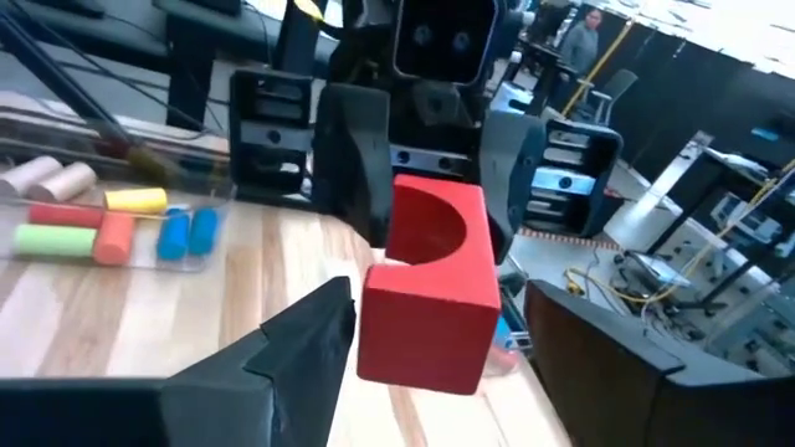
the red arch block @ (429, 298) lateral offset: Left: 0.2in
